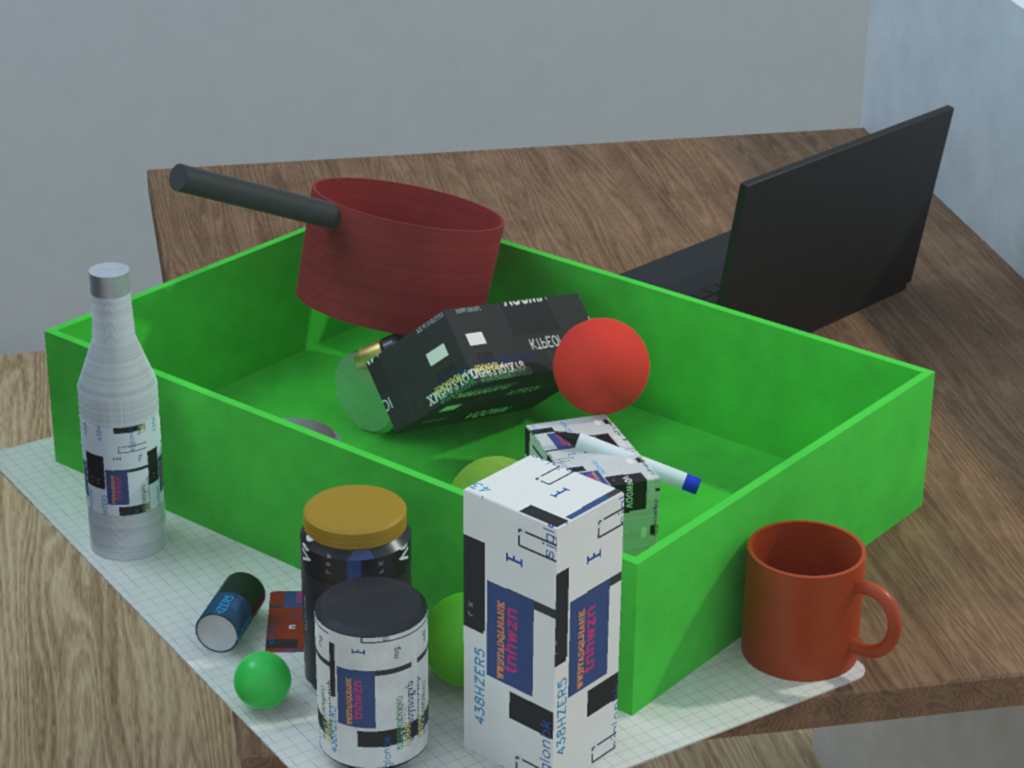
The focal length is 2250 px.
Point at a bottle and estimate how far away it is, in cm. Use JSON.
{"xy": [120, 428], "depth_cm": 169.6}
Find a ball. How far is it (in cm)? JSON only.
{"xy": [262, 680], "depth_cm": 153.7}
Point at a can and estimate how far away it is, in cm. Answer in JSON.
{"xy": [372, 672], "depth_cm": 145.7}
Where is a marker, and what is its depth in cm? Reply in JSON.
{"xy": [613, 450], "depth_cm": 175.3}
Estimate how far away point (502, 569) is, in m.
1.437
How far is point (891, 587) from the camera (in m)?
1.721
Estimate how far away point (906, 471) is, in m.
1.797
